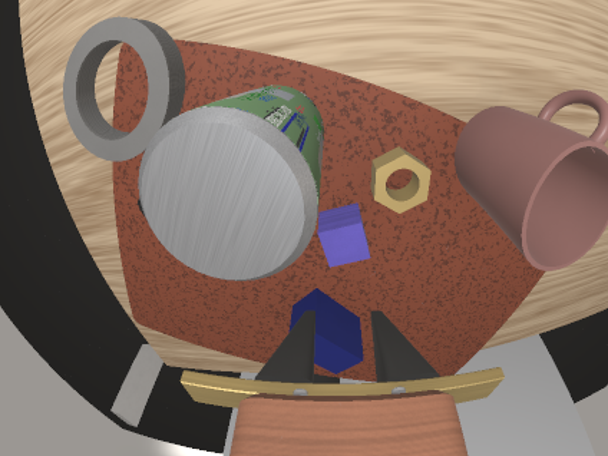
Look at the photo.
Q1. Which is closest to the camera between the nut located at 409,191 and the mug located at 521,162?
A1. mug

Q2. Identify whichever of the block located at 343,235 and the can located at 237,182 lies farther from the camera.
A2. block

Q3. point 410,89 further from lens than point 504,167
A3. yes

Q4. I want to know how far point 245,158 is from the camera. In cm, please. Digits only.
A4. 8.1

